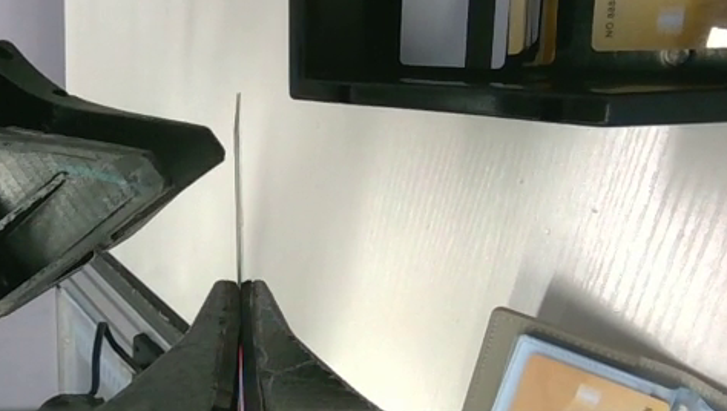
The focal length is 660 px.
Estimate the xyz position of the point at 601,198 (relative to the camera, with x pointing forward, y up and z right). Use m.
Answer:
(0.294, 0.003, 0.096)

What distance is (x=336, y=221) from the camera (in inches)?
15.98

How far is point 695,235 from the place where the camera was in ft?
0.90

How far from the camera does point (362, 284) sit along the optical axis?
0.40 m

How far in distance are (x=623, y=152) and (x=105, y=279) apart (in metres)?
0.52

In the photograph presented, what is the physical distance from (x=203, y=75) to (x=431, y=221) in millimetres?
219

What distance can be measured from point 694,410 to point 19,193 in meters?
0.26

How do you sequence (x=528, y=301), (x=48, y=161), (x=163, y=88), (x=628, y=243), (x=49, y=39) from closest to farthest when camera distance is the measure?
(x=48, y=161) < (x=628, y=243) < (x=528, y=301) < (x=163, y=88) < (x=49, y=39)

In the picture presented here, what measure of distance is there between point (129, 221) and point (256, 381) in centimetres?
14.7

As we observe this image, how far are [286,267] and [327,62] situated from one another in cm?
19.0

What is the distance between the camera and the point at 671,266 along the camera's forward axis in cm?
28.0

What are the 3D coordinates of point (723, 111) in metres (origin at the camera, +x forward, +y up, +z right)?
(0.210, 0.027, 0.101)

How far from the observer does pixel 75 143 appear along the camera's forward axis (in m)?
0.20

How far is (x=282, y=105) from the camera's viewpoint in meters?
0.42

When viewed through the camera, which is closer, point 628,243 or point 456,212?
point 628,243

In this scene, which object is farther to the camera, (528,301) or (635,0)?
(528,301)

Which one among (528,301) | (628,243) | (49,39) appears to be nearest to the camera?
(628,243)

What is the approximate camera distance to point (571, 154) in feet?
0.99

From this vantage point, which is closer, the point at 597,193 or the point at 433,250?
the point at 597,193

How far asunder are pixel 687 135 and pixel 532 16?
0.237 feet

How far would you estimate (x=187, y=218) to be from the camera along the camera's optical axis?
52.6 cm

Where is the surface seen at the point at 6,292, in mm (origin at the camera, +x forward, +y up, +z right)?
(206, -29, -119)

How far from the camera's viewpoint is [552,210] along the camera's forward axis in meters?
0.31
